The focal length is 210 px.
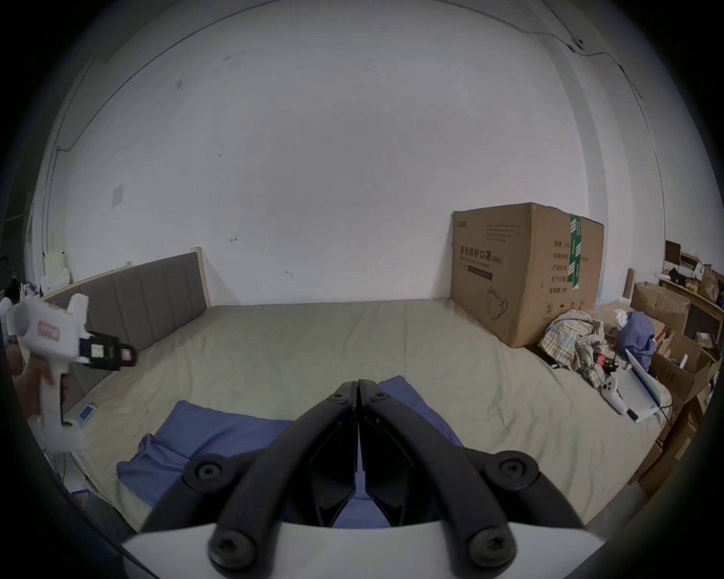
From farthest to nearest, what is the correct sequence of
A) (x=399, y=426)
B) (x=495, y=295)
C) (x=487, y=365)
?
(x=495, y=295) → (x=487, y=365) → (x=399, y=426)

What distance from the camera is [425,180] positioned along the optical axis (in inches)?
40.85

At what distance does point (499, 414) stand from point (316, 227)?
3.634 feet

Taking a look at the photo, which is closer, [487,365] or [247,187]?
[487,365]

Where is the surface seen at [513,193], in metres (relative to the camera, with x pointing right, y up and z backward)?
(0.953, 0.606, -1.039)

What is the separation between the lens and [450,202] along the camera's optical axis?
42.17 inches

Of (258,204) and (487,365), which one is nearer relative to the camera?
(487,365)

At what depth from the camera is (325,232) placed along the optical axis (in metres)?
1.109

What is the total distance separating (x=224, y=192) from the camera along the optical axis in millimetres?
1018

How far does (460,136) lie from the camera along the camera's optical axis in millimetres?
948

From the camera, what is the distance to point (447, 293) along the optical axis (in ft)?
4.000

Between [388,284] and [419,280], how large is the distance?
17.8 centimetres

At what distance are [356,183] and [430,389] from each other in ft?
3.305

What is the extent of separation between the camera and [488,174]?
3.318 ft

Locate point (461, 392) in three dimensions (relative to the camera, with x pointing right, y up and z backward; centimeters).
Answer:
(24.6, -25.5, -45.6)

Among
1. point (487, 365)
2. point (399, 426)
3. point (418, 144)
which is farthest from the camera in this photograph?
point (418, 144)

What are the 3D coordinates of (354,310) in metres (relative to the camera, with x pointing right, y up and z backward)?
(-0.038, -0.100, -1.045)

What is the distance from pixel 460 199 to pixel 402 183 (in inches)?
13.74

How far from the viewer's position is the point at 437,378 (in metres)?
0.521

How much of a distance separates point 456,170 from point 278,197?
100.0cm

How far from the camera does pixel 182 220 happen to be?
1.039 m

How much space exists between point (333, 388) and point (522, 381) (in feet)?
1.702

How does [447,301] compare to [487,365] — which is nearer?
[487,365]
